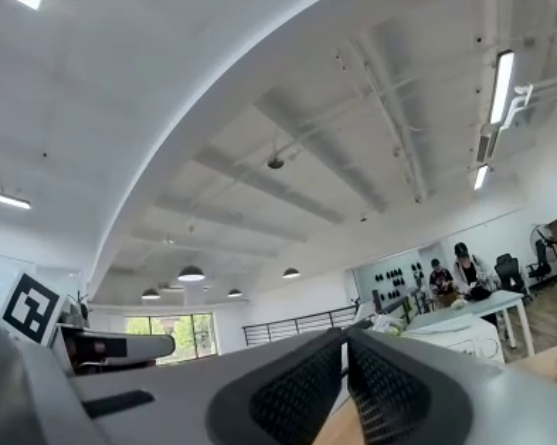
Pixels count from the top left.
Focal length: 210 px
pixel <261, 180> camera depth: 15 feet
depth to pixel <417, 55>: 6 feet
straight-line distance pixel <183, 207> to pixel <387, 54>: 15 feet
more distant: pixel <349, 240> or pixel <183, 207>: Pixel <349, 240>
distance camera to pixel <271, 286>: 26 feet
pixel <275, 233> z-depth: 22 feet
